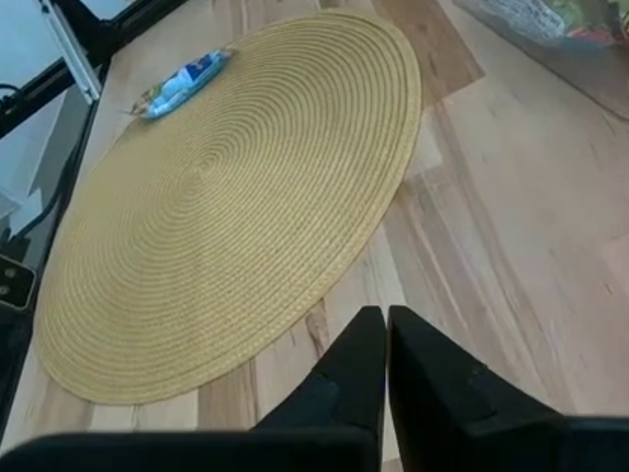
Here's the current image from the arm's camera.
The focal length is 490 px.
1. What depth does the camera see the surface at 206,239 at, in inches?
13.9
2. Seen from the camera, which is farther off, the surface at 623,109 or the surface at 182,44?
surface at 182,44
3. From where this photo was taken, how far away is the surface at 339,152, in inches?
12.9
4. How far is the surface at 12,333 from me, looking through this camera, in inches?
16.4
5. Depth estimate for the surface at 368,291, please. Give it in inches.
10.1
